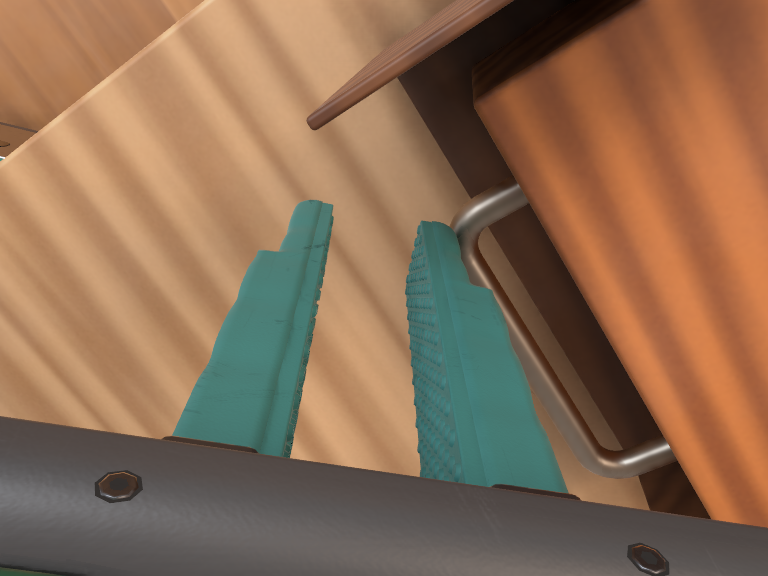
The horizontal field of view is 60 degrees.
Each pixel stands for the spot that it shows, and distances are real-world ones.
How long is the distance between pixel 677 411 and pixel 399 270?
0.125m

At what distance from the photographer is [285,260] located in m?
0.155

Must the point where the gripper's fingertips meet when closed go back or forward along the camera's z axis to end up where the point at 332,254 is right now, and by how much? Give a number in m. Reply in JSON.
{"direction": "forward", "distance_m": 0.071}

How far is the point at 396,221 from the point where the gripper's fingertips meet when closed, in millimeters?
64

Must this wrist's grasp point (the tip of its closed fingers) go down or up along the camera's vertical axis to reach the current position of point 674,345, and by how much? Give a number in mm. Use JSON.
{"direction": "down", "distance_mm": 29}

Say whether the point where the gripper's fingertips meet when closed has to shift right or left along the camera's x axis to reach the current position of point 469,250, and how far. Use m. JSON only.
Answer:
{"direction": "right", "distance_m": 0.031}

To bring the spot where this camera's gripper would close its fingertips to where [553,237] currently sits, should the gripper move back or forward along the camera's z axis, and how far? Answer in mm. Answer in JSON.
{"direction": "back", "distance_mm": 34}

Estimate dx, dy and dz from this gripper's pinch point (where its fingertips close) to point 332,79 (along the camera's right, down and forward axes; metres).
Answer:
(-0.015, -0.065, 0.041)

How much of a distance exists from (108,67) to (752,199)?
105.0 centimetres

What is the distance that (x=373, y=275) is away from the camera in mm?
281

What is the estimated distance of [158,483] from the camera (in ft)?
0.232

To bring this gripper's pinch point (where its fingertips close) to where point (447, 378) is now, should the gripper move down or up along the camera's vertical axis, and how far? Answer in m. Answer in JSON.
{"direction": "down", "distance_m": 0.030}

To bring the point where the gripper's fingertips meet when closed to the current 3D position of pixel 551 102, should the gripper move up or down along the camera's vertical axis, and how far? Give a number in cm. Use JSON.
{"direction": "up", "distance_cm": 3.2}

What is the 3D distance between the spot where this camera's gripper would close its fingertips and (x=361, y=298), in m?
0.080

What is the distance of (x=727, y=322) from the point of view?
7.00 inches

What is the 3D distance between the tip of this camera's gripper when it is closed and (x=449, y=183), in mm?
67

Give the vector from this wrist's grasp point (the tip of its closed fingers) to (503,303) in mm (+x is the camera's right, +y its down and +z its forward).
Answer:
(43, 18, 6)

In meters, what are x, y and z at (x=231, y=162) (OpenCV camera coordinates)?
(-0.061, -0.051, 0.267)

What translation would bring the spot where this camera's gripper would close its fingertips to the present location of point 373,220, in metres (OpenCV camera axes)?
(0.000, -0.015, 0.063)

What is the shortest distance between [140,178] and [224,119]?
4.6 cm
